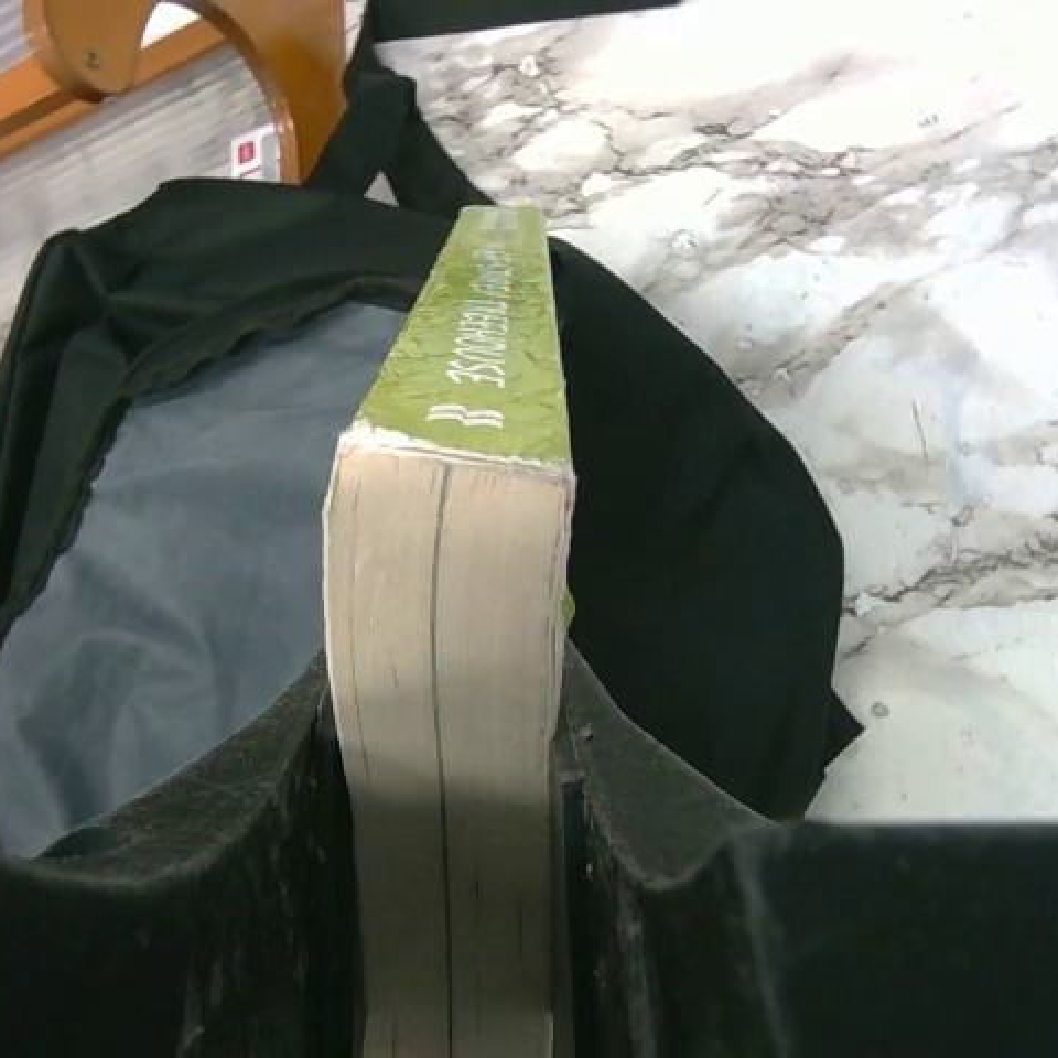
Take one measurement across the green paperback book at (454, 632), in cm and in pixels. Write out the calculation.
Physical span ≈ 2.4 cm
Edge pixels: (325, 632), (565, 632)
Apparent span = 565 − 325 = 240 px
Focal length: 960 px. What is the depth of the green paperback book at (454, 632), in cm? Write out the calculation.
Distance = focal length × physical span / apparent span = 960 × 2.4 / 240 = 9.6 cm
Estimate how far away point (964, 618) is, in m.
0.323
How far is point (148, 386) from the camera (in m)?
0.369
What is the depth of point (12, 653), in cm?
37.3
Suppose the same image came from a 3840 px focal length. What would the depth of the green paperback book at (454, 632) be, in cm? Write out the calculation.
Distance = focal length × physical span / apparent span = 3840 × 2.4 / 240 = 38.4 cm
